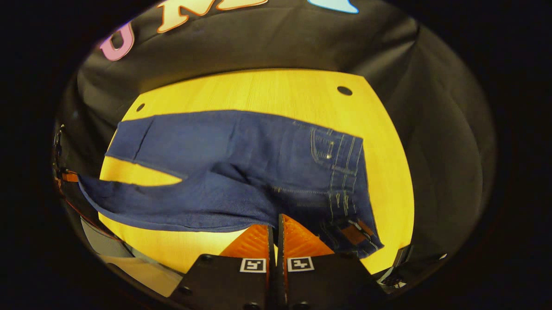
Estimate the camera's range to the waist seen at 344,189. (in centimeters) Approximately 28.1 cm
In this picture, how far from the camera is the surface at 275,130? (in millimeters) Approximately 349 mm
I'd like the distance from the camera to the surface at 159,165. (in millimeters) Approximately 311 mm
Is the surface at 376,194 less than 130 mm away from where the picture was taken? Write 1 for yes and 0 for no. 0
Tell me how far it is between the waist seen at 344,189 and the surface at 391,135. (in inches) Approximately 10.7 in
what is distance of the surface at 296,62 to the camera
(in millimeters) Approximately 409 mm
